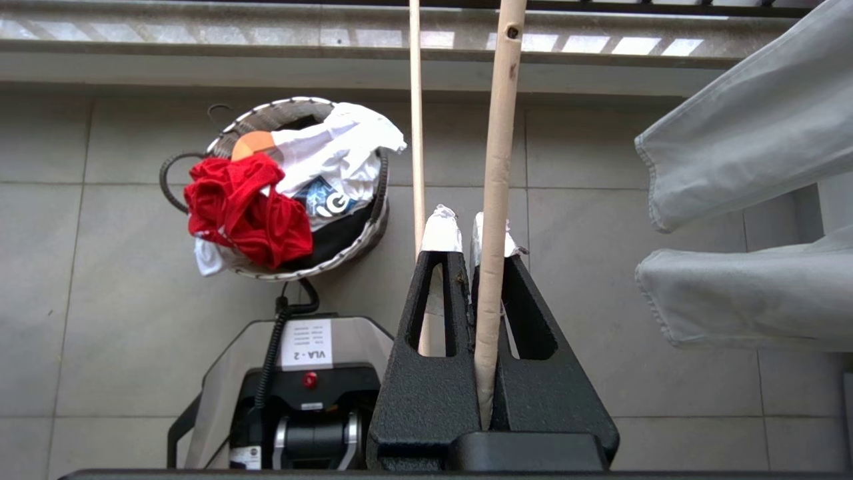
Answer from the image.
How broad is the garment? Report lengths in millimeters. -> Roughly 187mm
Estimate how far from the lens the garment is. Report lengths in millimeters. -> Roughly 710mm
Please give distance of the laundry basket from the garment. Report lengths in millimeters. -> Roughly 236mm
